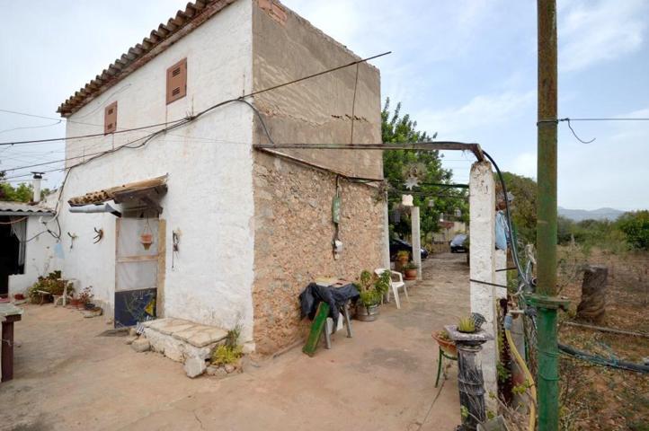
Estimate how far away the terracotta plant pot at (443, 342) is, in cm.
386.2
